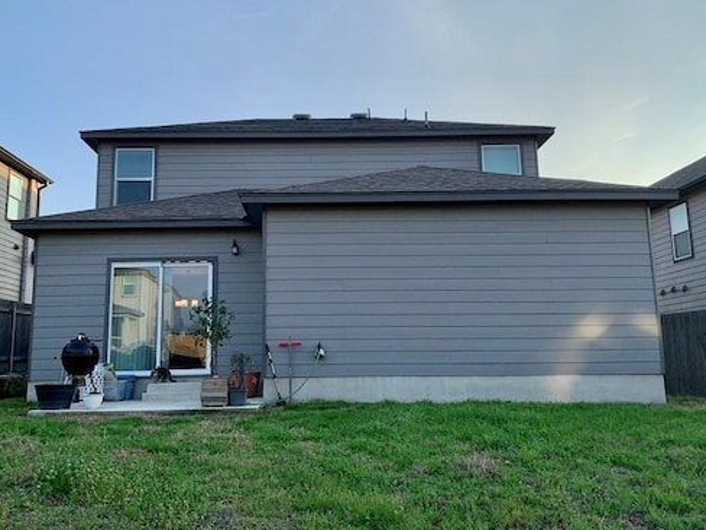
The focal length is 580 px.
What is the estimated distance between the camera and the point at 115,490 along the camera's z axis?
3872 millimetres

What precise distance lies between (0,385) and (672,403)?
40.2ft

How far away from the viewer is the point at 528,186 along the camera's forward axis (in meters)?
8.73

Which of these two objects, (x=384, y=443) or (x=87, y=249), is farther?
(x=87, y=249)

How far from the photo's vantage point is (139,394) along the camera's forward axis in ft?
30.4

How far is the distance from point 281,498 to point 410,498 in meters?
0.84

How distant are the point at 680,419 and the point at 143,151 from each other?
1028 cm

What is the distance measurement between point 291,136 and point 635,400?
25.4ft

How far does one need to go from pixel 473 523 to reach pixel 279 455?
6.37ft

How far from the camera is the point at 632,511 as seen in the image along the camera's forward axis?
12.2 ft

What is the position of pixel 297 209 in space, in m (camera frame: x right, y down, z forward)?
(-0.83, -0.83, 8.53)

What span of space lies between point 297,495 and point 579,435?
9.76ft

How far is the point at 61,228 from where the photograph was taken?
929 centimetres

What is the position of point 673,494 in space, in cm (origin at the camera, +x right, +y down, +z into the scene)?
(209, 149, 397)

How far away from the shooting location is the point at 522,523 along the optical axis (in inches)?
138

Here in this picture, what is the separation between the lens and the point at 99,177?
11544mm

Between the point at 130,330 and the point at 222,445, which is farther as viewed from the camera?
the point at 130,330

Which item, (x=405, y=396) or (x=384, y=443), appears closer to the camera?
(x=384, y=443)

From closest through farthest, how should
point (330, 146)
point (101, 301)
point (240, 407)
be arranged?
point (240, 407)
point (101, 301)
point (330, 146)

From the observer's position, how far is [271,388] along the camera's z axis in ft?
26.9

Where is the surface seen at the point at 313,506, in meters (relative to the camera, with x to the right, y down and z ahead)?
(-0.26, 1.52, 3.74)

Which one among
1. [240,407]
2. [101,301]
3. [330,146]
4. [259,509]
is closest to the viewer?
[259,509]

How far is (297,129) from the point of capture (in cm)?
1211
